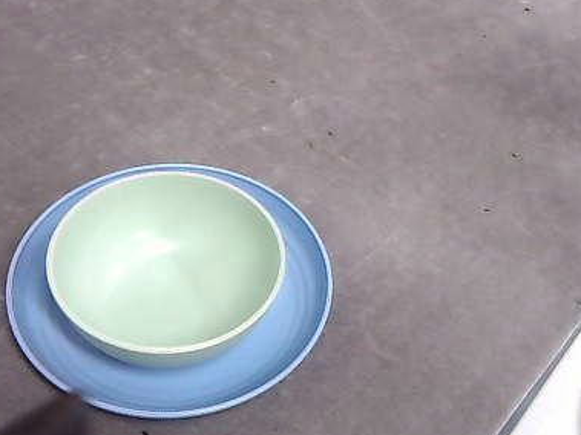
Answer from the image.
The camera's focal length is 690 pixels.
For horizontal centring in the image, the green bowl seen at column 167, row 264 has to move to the right.
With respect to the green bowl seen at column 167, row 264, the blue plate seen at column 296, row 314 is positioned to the right in the frame.
